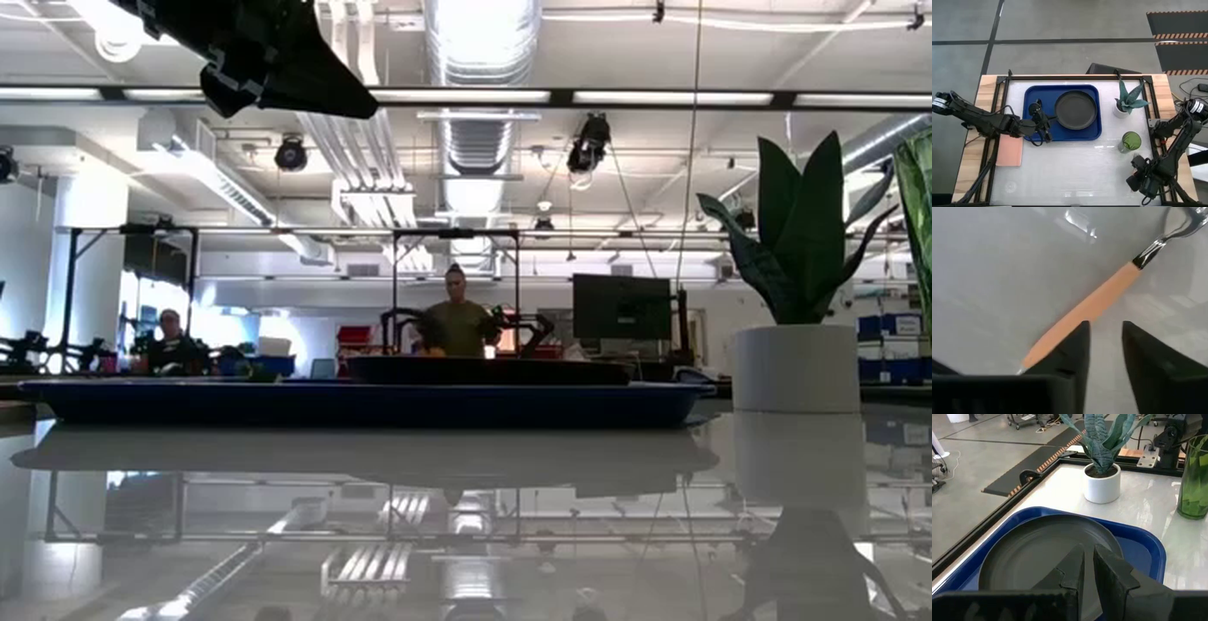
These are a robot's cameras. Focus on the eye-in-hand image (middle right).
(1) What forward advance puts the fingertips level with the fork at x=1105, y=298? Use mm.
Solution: Around 45 millimetres to go.
